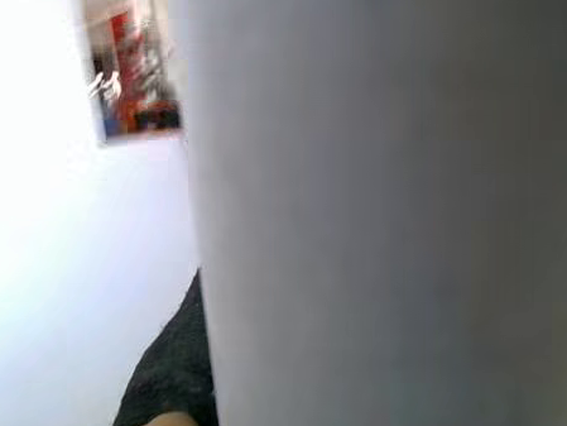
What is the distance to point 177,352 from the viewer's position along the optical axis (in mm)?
74

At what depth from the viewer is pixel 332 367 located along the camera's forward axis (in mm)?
54

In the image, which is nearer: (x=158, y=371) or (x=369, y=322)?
(x=369, y=322)

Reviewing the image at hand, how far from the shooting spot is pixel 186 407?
2.71 inches

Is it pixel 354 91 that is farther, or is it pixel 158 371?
pixel 158 371

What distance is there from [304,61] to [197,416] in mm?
49

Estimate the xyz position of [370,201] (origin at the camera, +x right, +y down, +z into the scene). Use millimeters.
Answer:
(8, -1, 46)

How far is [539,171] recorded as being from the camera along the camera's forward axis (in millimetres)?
42

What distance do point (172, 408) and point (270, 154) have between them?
4.1 centimetres

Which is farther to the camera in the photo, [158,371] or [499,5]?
[158,371]

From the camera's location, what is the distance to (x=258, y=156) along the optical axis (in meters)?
0.045

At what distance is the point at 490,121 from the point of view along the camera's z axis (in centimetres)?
4.1

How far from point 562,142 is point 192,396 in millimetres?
55

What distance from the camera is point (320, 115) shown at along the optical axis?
4.5 centimetres

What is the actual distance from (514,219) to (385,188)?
0.012 metres

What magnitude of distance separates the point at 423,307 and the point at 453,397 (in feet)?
0.037

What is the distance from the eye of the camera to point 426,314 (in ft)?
0.160

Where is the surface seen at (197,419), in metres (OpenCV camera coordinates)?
(-0.011, 0.027, 0.068)

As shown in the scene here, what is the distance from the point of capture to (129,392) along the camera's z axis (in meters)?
0.073

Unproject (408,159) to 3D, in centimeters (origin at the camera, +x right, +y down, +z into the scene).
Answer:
(1.1, -0.5, 4.4)
